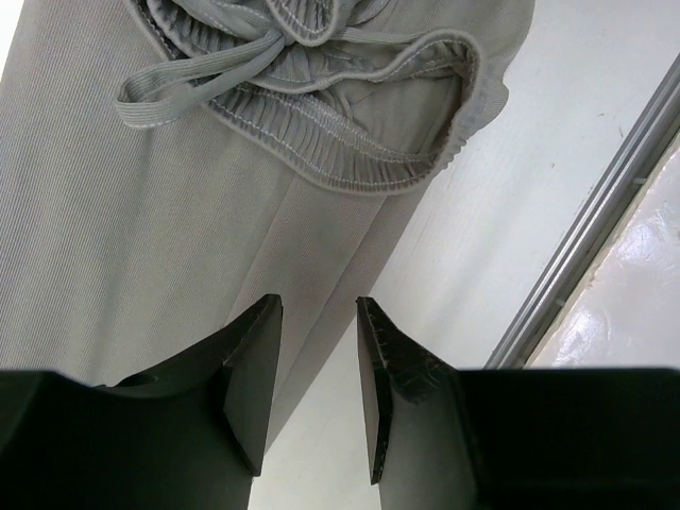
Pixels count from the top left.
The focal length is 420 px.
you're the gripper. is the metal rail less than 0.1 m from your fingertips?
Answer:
No
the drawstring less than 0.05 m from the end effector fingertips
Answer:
No
